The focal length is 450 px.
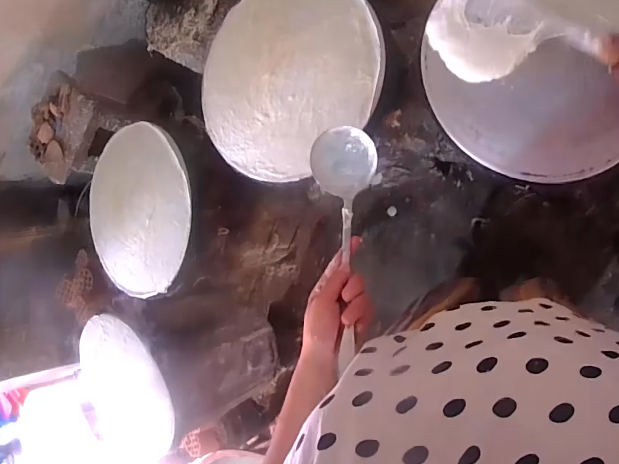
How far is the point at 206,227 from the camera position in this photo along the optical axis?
0.915m

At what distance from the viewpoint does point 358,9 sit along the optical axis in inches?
25.75

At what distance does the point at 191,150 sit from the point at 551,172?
2.276ft

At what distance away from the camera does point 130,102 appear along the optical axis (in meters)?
1.383

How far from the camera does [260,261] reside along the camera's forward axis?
118.5 cm

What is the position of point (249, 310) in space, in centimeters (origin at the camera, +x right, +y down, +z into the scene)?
(-18.4, 23.6, 132.2)

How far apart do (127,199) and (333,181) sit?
556 millimetres

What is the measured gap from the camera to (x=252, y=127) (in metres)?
0.766

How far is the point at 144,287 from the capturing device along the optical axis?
93.6cm

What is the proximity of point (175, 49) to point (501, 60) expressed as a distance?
31.00 inches

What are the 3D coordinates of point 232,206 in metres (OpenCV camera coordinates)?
(-0.171, -0.054, 0.979)

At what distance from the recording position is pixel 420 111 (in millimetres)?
882

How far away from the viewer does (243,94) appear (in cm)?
76.5

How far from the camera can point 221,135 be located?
804 millimetres

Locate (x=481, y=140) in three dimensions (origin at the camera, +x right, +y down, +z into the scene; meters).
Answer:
(0.246, -0.130, 0.597)

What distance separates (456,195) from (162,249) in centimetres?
93.9

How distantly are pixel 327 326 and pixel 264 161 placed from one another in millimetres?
378
